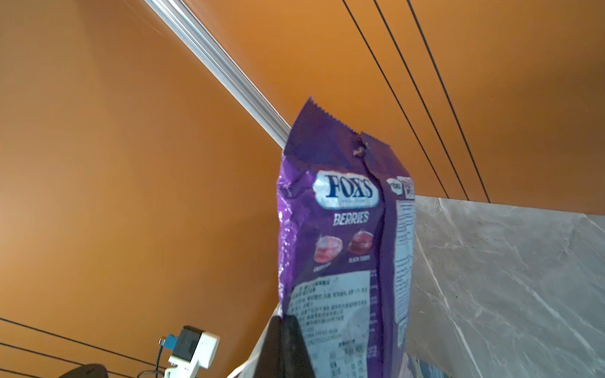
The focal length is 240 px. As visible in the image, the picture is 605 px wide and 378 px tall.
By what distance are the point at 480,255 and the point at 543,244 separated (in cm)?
8.4

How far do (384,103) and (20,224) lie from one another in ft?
2.236

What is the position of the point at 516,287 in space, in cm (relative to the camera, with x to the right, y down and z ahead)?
(33.7, 14.5, 41.0)

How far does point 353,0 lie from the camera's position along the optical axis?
0.329m

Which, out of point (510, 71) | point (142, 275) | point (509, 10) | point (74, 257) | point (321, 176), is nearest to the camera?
point (321, 176)

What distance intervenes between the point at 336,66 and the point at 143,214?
1.604ft

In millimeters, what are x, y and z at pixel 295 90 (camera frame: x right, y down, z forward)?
(-19, -205, 543)

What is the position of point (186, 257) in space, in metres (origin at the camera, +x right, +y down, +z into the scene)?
(-0.286, 0.157, 0.570)

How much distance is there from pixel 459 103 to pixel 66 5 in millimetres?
692

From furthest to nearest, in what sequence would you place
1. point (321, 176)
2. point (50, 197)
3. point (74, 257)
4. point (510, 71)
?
point (74, 257)
point (50, 197)
point (510, 71)
point (321, 176)

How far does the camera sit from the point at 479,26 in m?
0.287

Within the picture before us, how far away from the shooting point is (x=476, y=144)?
416mm

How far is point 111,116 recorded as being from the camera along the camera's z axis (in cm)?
46.4

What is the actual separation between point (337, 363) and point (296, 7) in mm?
432

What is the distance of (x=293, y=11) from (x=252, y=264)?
1.851 ft

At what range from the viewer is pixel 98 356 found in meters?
0.478

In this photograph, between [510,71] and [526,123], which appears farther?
[526,123]

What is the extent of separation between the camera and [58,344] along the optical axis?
436 mm

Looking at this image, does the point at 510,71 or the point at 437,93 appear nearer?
the point at 510,71

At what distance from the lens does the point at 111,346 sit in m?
0.490

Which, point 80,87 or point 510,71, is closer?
point 510,71

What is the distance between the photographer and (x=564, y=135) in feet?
1.105

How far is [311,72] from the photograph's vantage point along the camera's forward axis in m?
0.474
